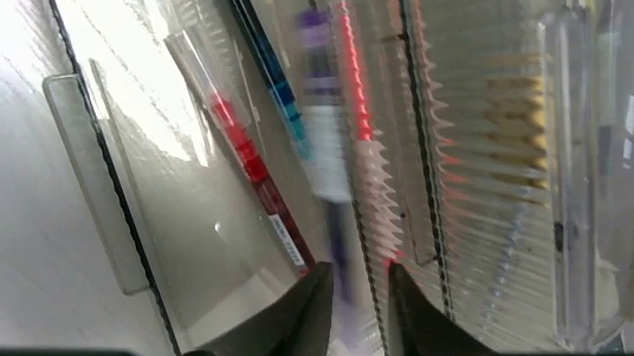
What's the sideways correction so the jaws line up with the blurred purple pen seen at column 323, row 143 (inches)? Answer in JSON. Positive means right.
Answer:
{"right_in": -0.7}
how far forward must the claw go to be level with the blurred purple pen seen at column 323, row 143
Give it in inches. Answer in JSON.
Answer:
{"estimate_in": 2.7}
